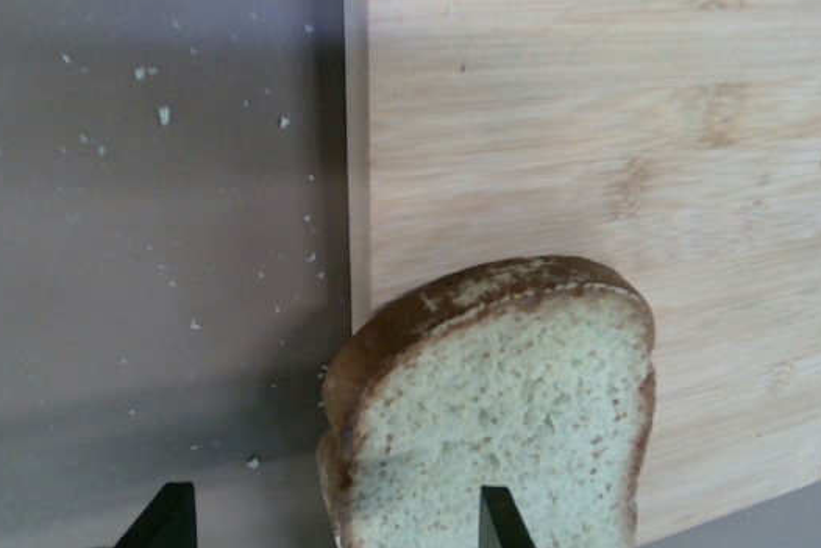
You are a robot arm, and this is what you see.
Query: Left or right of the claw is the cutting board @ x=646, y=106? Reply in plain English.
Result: Right, judging by the image.
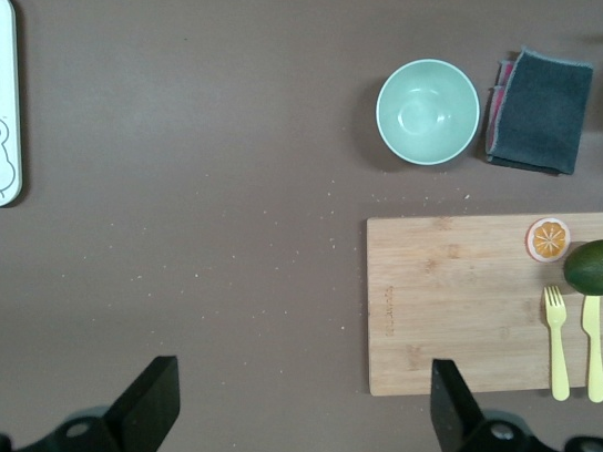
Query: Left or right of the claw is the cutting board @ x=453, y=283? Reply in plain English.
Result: Right, judging by the image.
